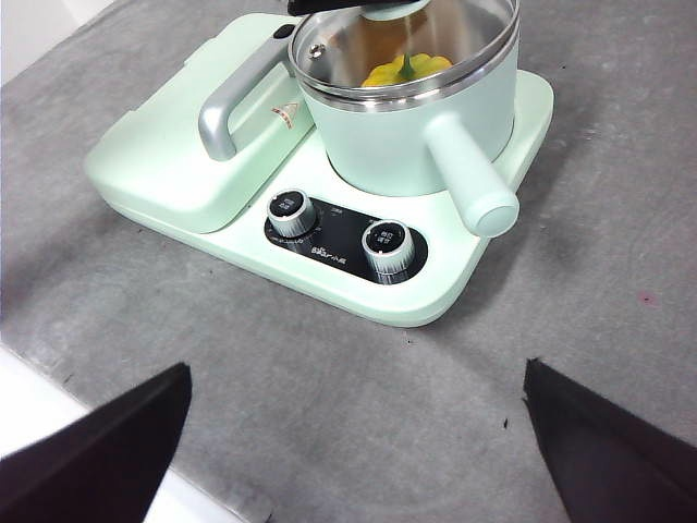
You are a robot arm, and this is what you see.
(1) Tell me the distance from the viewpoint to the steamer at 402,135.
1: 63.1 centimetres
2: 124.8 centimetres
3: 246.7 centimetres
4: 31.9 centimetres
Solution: 4: 31.9 centimetres
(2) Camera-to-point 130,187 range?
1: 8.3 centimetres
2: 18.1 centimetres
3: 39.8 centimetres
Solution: 3: 39.8 centimetres
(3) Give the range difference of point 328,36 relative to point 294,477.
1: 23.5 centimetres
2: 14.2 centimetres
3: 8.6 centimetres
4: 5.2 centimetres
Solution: 4: 5.2 centimetres
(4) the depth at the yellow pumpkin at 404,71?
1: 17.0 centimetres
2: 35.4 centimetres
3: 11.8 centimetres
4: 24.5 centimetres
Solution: 2: 35.4 centimetres
